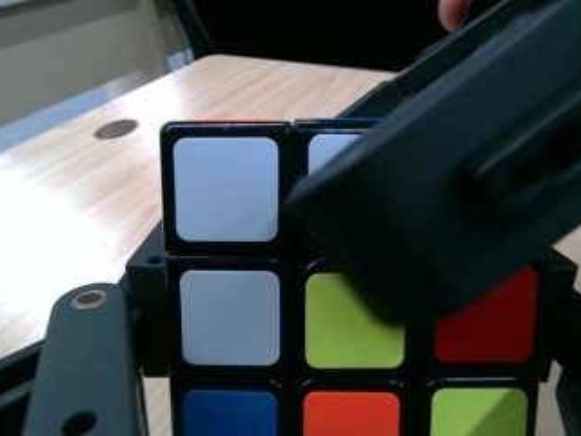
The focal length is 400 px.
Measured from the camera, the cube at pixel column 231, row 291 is 7 centimetres away.
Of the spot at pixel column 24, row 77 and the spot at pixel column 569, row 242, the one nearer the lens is the spot at pixel column 569, row 242.
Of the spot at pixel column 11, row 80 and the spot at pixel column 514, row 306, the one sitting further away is the spot at pixel column 11, row 80.
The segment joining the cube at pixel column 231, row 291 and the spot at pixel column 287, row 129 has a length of 3 centimetres.
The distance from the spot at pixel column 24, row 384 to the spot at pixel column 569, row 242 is 28 centimetres.
